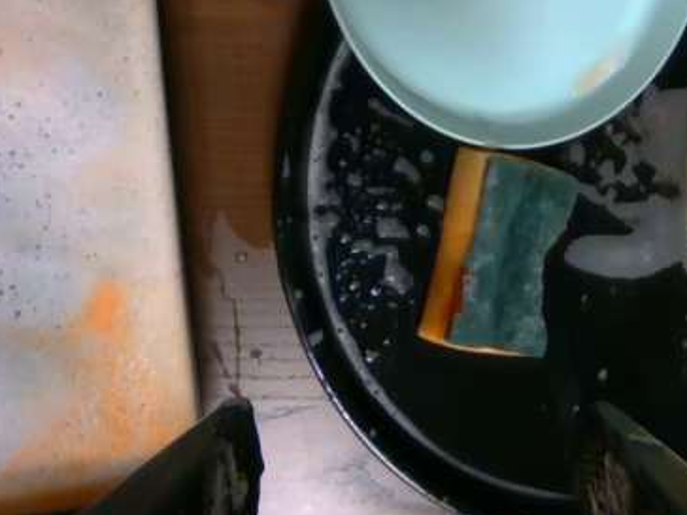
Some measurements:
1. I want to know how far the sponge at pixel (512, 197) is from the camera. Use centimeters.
Around 27.6 cm.
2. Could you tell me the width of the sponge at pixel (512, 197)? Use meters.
Around 0.048 m, I'd say.
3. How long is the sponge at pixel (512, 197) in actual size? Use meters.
That's around 0.088 m.
